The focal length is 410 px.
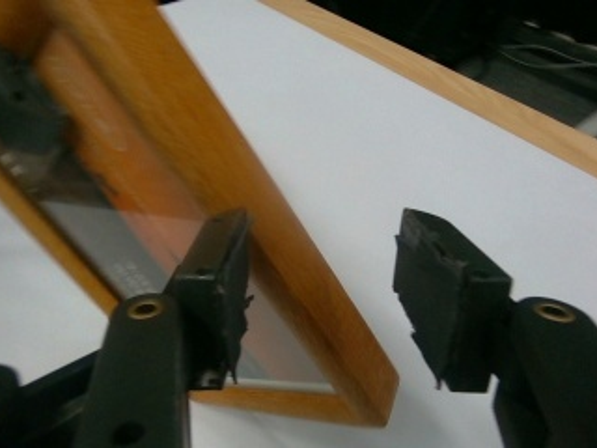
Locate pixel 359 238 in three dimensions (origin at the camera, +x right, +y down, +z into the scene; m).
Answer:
(0.043, 0.010, 0.294)

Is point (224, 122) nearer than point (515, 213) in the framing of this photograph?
Yes

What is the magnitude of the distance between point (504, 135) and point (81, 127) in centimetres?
37.3

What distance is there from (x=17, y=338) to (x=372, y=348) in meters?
0.211

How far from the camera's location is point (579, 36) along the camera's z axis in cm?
165.5

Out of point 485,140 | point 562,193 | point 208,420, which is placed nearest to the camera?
point 208,420

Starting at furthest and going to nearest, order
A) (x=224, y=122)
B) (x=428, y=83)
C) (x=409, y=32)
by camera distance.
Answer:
(x=409, y=32), (x=428, y=83), (x=224, y=122)

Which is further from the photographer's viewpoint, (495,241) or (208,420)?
(495,241)

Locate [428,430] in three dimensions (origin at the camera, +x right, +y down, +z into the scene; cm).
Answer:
(6.7, 10.7, 21.2)

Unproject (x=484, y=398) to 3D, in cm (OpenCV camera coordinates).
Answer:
(10.1, 9.5, 22.4)

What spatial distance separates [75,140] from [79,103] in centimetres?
1.2

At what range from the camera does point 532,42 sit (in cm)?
174.1

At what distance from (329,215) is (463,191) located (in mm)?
114

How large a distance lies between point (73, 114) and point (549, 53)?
2.038 metres

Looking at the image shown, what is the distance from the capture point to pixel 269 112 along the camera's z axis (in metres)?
0.390

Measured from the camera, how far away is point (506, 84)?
61.35 inches

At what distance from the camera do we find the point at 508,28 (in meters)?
1.570

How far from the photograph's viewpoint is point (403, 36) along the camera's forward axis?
1.410 metres

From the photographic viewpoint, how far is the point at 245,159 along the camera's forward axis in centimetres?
10.5

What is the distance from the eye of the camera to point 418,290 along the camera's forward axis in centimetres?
8.9

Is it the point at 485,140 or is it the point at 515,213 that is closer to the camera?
the point at 515,213

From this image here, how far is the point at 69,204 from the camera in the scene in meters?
0.164

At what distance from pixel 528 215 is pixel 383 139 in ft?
0.440
